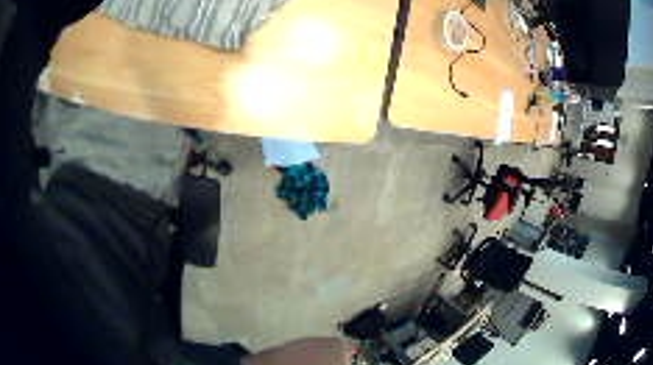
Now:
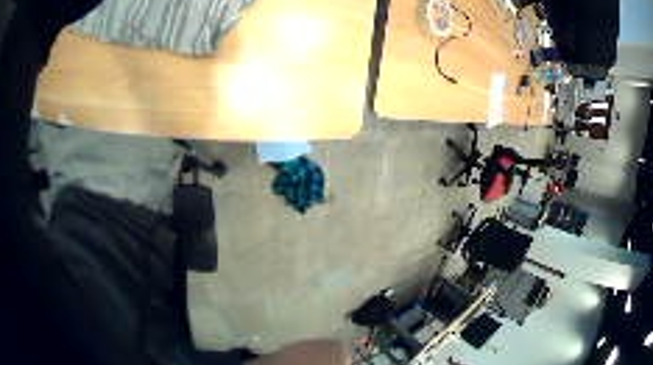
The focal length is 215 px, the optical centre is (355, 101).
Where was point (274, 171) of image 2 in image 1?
[280, 175]
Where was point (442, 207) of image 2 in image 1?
[443, 224]
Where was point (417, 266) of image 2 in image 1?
[414, 281]
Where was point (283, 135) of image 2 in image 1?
[298, 134]
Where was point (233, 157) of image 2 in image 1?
[239, 158]
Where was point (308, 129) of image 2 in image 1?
[323, 131]
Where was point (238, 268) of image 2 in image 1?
[235, 268]
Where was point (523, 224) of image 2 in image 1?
[523, 245]
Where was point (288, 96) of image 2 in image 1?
[308, 97]
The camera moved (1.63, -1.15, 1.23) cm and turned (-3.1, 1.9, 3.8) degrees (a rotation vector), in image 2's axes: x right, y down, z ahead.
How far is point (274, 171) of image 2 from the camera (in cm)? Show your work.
Same point in image 1: (280, 175)
Lens distortion: small
With the camera's turn undone = (280, 175) rotated by (3.1, -1.9, -3.8) degrees = (278, 168)
Shift in x = 278 - 274 = 4 px, too small to triangulate
Depth ≈ 117.6 cm
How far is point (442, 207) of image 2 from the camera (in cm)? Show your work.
Same point in image 1: (443, 224)
Lens distortion: too large to triangulate
Depth ≈ 200.3 cm
